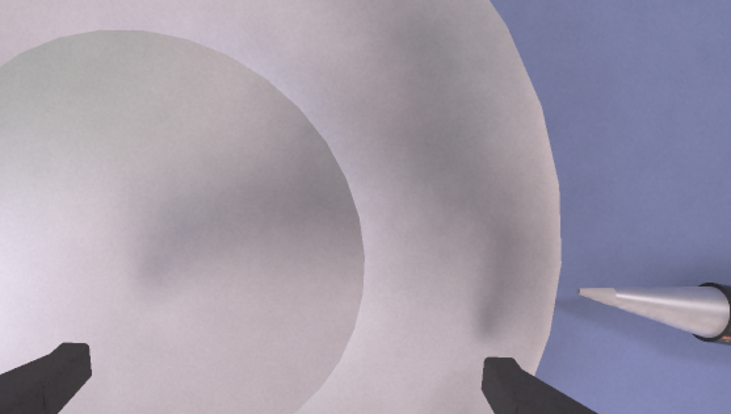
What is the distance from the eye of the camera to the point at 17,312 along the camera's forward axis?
0.138m

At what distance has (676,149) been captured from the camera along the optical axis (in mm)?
144

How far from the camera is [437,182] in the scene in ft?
0.426

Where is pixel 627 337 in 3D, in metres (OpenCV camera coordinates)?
(0.077, 0.039, 0.157)

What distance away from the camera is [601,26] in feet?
0.442

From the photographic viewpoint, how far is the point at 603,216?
147mm

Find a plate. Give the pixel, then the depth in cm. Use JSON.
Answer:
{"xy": [152, 201], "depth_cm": 13.3}

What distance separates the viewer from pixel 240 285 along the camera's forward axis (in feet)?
0.461

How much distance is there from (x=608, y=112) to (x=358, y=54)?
69mm

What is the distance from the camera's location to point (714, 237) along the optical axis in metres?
0.150

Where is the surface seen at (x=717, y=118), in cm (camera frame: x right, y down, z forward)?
(9.1, -2.3, 14.2)

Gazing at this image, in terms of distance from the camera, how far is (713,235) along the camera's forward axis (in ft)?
0.493
